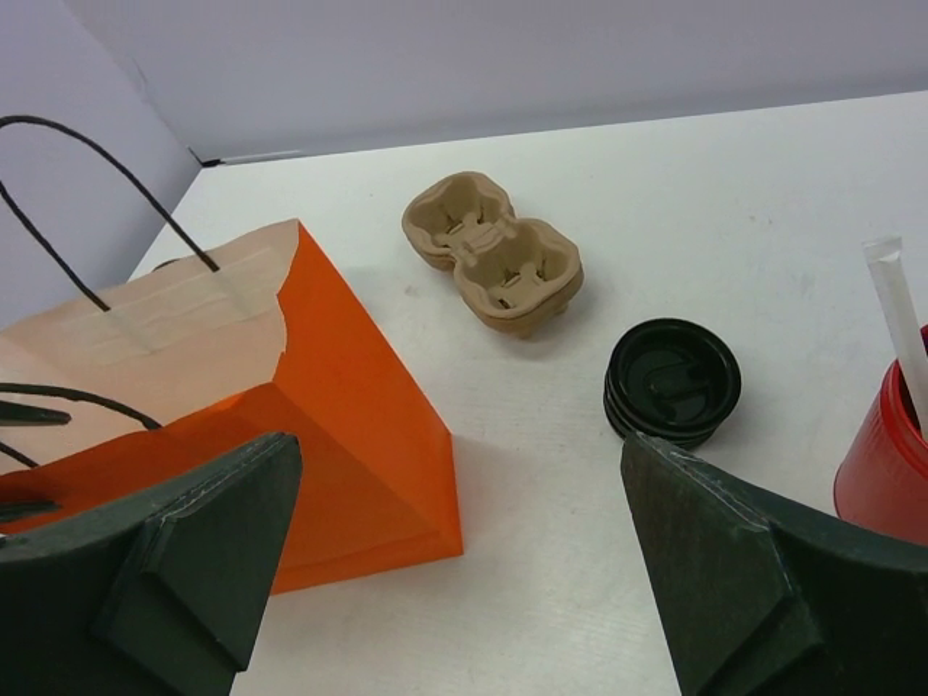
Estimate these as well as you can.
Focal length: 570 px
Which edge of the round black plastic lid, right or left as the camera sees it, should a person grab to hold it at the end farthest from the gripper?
right
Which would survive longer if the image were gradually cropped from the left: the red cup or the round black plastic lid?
the red cup
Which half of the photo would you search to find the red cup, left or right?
right
